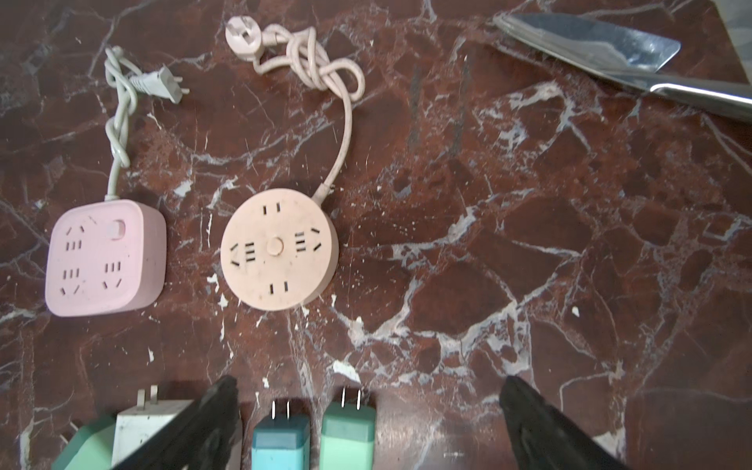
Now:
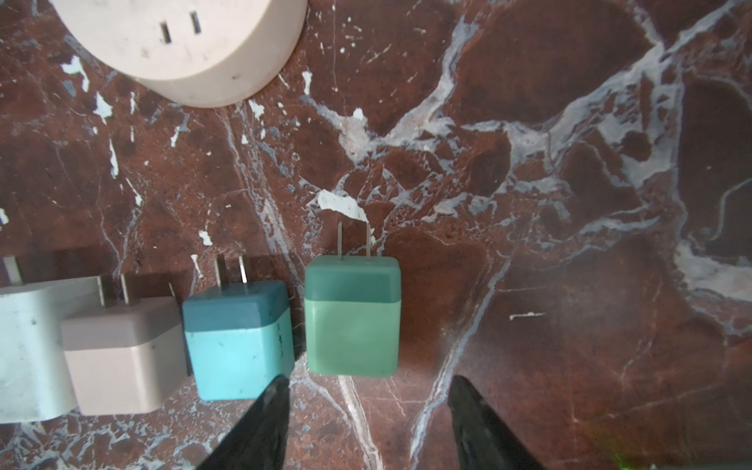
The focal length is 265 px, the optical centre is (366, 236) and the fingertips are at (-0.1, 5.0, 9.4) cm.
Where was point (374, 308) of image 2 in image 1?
[359, 445]
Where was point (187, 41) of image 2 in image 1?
[280, 294]
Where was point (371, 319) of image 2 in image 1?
[356, 451]
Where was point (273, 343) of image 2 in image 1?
[301, 460]
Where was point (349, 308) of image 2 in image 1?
[345, 443]
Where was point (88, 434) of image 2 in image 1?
out of view
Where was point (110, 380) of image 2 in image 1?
out of view
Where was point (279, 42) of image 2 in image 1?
[322, 288]
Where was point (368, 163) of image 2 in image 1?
[362, 348]
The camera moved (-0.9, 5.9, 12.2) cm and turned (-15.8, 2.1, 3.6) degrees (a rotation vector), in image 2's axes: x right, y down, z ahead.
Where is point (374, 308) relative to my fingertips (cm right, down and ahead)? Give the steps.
Same point in image 1: (359, 445)
Lens distortion: small, but non-square pixels can throw off triangulation
Depth ≈ 11.3 cm
Right of the camera ≈ 0.3 cm
Down from the camera ≈ 2.9 cm
Offset = (right, down, depth) - fingertips = (0.3, 2.9, 11.3) - (-0.1, 5.0, 9.4) = (0.4, -2.1, 1.9) cm
Between the fingers? no
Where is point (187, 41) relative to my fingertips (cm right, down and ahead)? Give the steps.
Same point in image 1: (280, 294)
Lens distortion: small, but non-square pixels can throw off triangulation
Depth ≈ 10.4 cm
Right of the camera ≈ -7.0 cm
Down from the camera ≈ -7.2 cm
Offset = (right, down, depth) - fingertips = (-7.0, -7.2, 10.4) - (-0.1, 5.0, 9.4) = (-6.9, -12.2, 1.0) cm
Between the fingers? no
